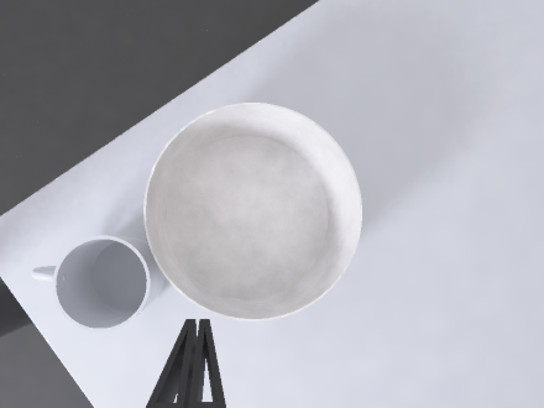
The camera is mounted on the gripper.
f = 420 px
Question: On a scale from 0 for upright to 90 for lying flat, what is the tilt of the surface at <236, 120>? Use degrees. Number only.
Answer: 3

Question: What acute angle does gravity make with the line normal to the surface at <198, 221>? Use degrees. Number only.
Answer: 0

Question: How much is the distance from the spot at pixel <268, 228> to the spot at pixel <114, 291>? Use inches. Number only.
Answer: 8

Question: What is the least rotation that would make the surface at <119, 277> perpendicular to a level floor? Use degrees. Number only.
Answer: 90

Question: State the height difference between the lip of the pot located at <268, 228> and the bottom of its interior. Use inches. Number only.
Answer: 4

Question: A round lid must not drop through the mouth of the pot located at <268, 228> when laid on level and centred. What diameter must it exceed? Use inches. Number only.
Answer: 8

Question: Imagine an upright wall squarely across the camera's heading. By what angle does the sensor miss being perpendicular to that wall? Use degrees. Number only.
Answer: 9

